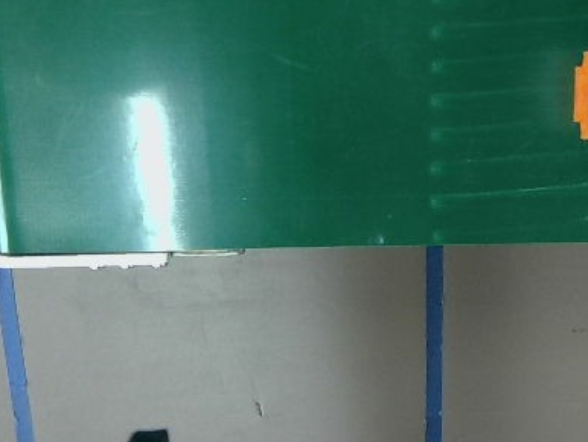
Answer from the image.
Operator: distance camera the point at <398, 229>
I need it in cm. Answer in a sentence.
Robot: Along the camera's viewing axis, the point at <398, 229> is 31.6 cm out.
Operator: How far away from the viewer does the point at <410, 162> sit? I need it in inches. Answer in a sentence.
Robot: From the viewpoint of this photo, the point at <410, 162> is 12.2 in away.
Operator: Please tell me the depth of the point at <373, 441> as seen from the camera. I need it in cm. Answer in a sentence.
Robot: The point at <373, 441> sits 42.5 cm from the camera.
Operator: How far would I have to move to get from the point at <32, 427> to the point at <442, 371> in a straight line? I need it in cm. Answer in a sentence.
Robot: The estimated distance from the point at <442, 371> to the point at <32, 427> is 24.2 cm.
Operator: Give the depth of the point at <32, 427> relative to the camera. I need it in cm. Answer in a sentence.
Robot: The distance from the camera to the point at <32, 427> is 42.7 cm.
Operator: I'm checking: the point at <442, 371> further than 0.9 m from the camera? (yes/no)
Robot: no
